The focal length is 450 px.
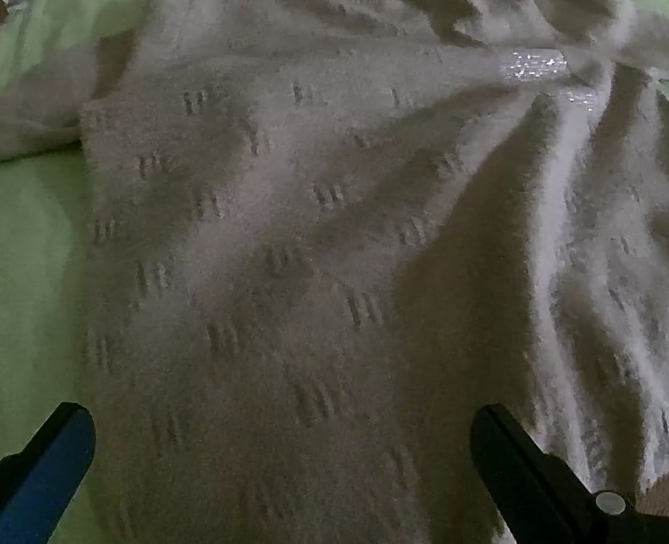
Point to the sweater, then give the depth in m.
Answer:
[365, 261], 0.220 m

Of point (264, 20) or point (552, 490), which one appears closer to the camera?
point (552, 490)

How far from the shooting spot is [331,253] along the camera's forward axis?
8.78 inches

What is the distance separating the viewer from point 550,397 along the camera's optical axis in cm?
17.8

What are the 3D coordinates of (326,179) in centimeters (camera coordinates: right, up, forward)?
(-0.4, 5.1, 24.6)

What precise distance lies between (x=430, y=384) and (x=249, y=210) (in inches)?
4.97

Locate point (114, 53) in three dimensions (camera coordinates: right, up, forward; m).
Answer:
(-0.182, 0.188, 0.321)

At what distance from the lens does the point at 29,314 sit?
205 millimetres

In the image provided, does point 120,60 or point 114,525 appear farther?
point 120,60

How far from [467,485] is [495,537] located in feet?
0.090

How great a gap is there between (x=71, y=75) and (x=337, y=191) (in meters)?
0.262

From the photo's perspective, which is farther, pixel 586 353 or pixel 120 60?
pixel 120 60

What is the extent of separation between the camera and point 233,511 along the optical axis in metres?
0.163

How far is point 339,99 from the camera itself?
0.269 metres

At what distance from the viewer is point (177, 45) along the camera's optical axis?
0.319m

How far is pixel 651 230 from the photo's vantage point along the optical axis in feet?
0.816

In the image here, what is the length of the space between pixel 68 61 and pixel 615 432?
18.46 inches

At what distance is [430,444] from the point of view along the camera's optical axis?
0.586 feet
